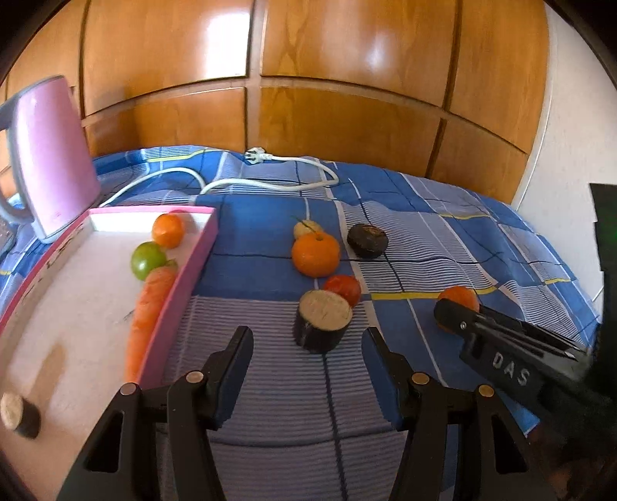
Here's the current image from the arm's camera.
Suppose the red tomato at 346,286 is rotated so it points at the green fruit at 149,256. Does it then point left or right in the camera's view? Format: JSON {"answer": "left"}
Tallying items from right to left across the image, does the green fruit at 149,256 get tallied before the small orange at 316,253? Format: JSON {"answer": "no"}
